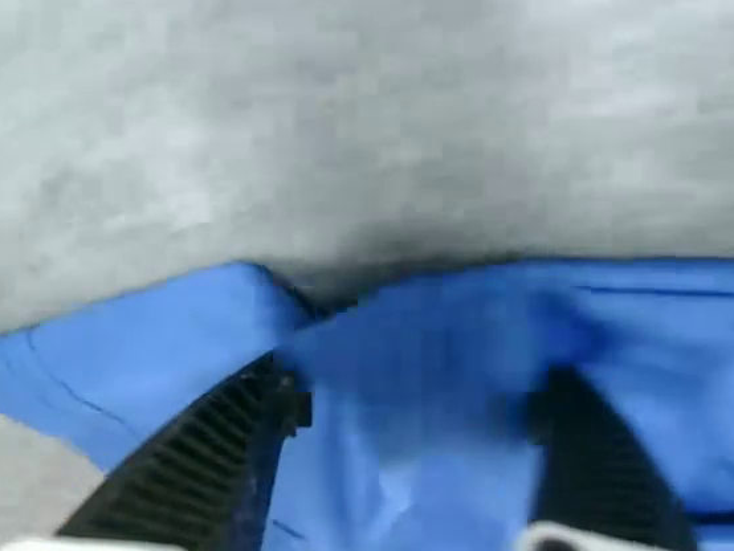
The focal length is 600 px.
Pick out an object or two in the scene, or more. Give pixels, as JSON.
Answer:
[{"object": "blue shirt", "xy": [412, 351]}]

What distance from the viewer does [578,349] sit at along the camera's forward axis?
0.12 m

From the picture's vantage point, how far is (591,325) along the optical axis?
0.12 m

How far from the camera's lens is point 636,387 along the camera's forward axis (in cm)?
12.6

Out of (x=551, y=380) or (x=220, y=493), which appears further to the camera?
(x=551, y=380)

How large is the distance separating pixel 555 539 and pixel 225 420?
5.6 centimetres

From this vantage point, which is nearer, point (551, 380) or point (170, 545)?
point (170, 545)

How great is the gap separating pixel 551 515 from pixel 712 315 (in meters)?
0.06

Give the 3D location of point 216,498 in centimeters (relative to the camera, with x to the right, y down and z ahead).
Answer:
(-2.3, 3.3, 9.0)

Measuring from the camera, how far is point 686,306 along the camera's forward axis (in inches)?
4.47

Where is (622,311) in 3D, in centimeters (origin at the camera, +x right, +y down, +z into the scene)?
(4.8, 0.7, 11.6)

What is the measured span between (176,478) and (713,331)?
3.91 inches

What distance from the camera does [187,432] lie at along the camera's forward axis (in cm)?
10.1

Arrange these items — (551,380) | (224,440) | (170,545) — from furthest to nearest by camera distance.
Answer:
(551,380) > (224,440) > (170,545)

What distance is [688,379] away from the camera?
0.402ft

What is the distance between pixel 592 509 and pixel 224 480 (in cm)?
5.4

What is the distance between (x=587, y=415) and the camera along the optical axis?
0.11 m

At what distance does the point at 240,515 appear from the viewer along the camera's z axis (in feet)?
0.30
